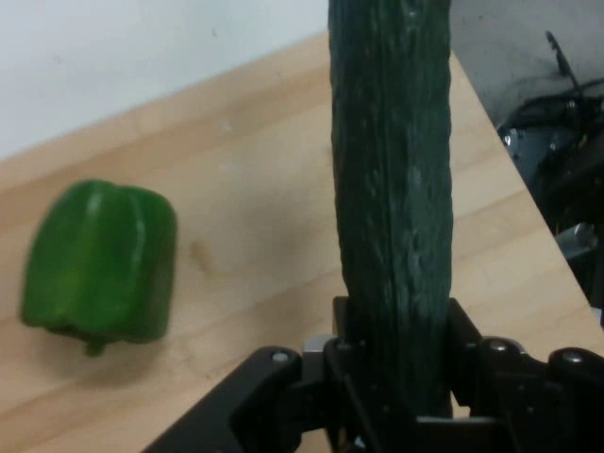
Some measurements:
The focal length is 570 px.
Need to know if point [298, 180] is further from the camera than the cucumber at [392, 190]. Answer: Yes.
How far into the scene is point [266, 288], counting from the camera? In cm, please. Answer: I'd say 28.6cm.
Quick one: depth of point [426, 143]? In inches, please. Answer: I'd estimate 5.6in.
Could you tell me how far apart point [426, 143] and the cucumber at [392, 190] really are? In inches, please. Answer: Just about 0.6in.
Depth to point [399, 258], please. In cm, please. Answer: I'd say 14.5cm.
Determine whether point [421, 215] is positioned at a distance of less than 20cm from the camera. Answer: Yes.
